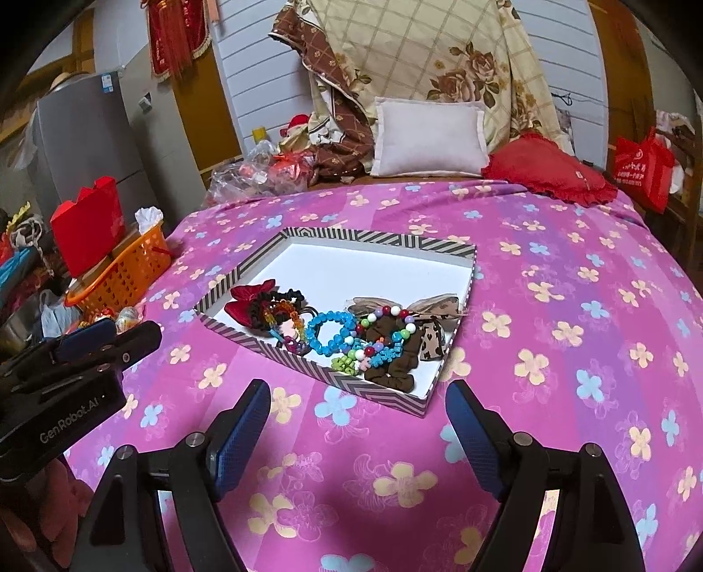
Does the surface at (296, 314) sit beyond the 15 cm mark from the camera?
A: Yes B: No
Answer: A
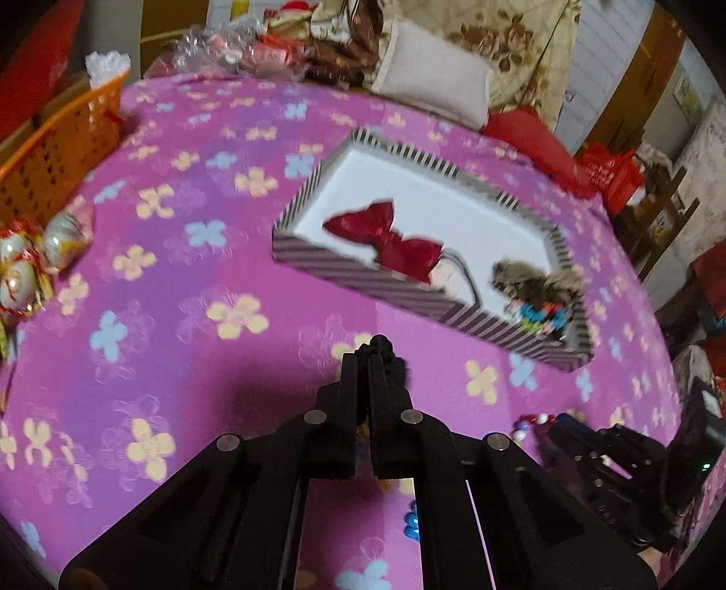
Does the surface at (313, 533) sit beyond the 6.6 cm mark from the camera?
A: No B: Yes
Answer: B
